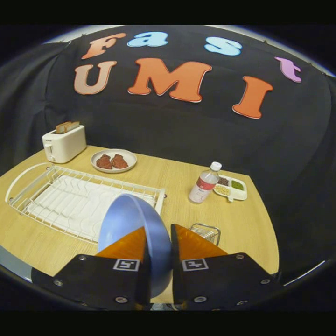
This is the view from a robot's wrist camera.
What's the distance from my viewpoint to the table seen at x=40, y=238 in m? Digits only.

0.271

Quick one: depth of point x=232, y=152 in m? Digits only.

0.757

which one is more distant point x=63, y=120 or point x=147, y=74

point x=63, y=120

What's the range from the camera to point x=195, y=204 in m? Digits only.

0.538

